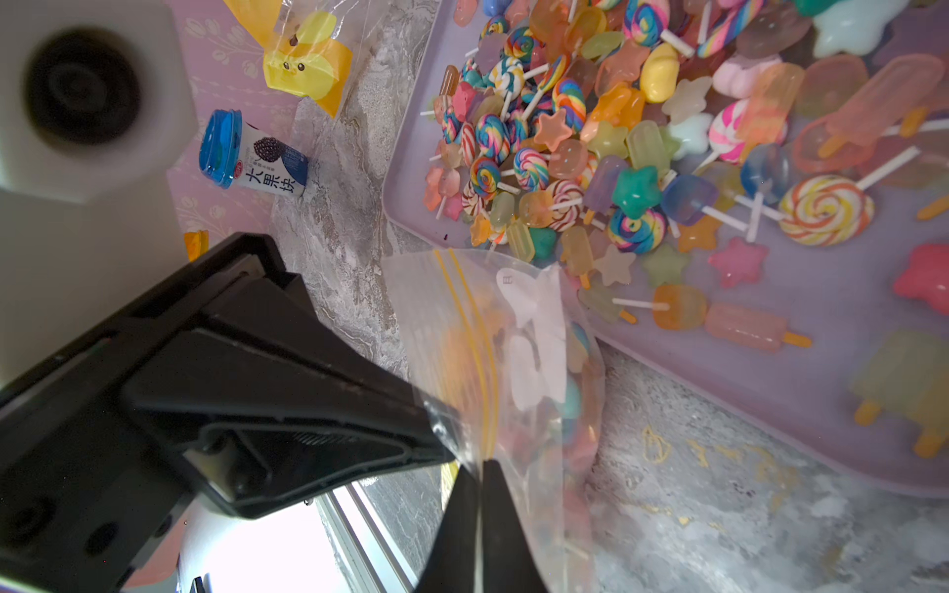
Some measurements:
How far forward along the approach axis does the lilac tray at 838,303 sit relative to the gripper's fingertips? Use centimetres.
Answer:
5
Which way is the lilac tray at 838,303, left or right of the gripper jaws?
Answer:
right
